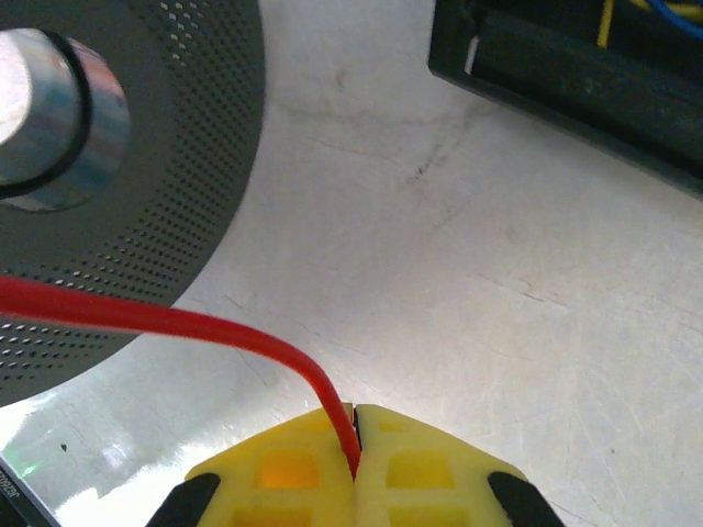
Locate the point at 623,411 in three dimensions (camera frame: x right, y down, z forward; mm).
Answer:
(107, 56, 165)

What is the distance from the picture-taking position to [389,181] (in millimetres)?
193

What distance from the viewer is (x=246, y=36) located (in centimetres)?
18.7

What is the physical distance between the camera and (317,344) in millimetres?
218

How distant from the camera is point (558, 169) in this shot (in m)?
0.165

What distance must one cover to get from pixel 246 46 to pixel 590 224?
0.161m

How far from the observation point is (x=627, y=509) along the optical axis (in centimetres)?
16.8

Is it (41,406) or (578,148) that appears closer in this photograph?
(578,148)

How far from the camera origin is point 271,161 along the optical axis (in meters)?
0.218

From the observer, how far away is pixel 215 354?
0.247 metres

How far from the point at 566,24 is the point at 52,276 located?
0.206 metres

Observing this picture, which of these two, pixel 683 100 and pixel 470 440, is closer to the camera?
pixel 683 100

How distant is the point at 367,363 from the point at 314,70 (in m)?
0.142

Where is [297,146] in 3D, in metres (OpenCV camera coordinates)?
(-0.024, -0.058, 0.211)

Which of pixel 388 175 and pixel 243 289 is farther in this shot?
pixel 243 289

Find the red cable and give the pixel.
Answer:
(165, 321)

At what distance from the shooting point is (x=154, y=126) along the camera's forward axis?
166 mm
